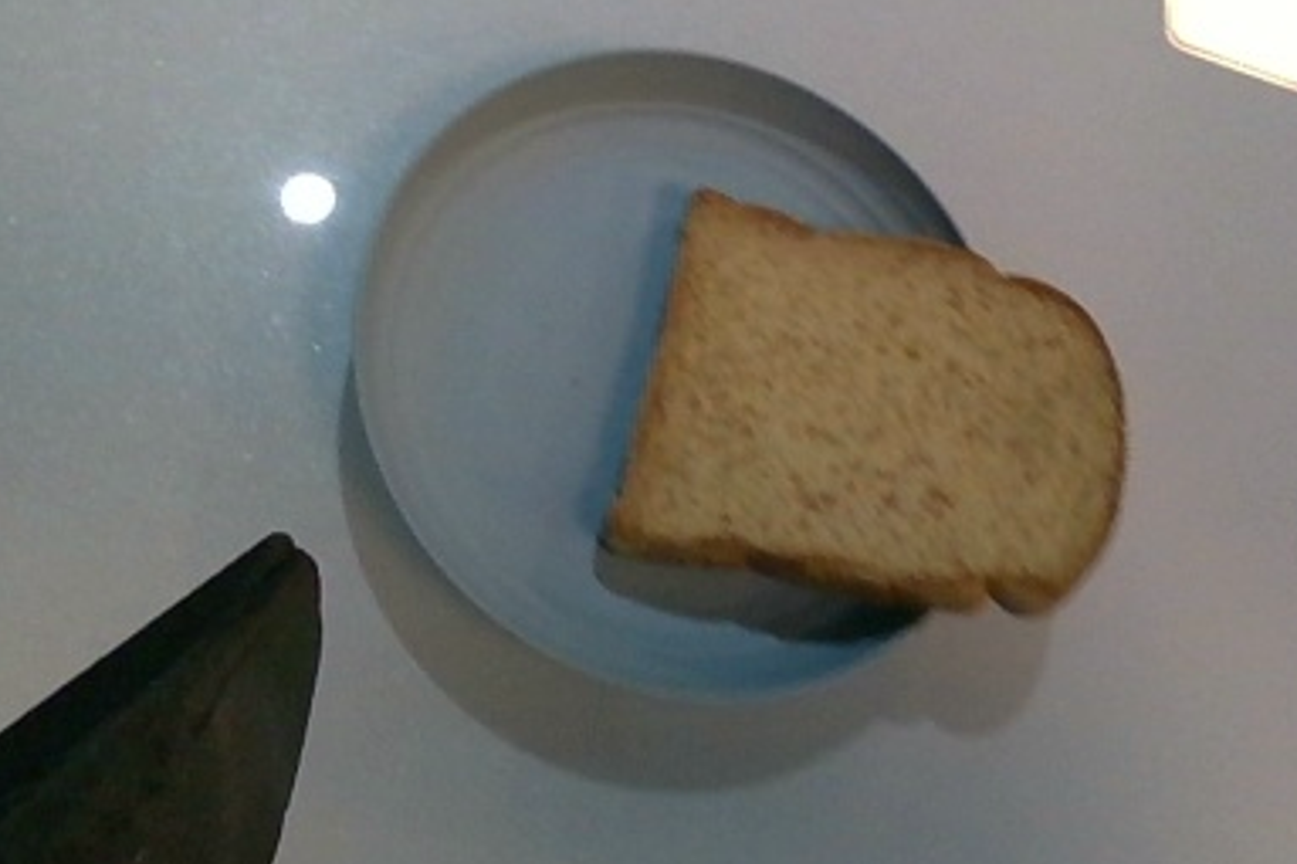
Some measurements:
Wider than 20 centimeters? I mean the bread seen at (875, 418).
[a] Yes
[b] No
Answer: b
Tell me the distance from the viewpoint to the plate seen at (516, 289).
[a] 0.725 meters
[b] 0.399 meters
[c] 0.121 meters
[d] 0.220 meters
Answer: b
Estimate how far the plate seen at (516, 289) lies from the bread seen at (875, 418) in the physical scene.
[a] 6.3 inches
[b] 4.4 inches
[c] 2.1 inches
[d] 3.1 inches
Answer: b
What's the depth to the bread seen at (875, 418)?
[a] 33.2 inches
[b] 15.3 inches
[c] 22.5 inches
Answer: b
